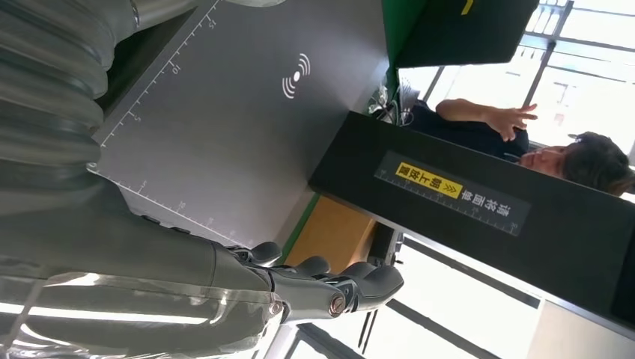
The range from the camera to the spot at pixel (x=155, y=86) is 248 millimeters.
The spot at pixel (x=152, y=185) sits 280 millimeters from the camera.
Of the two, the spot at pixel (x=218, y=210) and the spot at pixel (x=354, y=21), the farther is the spot at pixel (x=354, y=21).
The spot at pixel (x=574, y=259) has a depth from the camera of 386 millimeters.
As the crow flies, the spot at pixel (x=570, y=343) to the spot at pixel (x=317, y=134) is 2664 millimeters.
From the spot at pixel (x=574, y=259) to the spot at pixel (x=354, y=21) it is 422 millimeters.
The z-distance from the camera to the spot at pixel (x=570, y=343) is 2161 millimeters.
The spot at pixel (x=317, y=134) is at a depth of 491 millimeters.
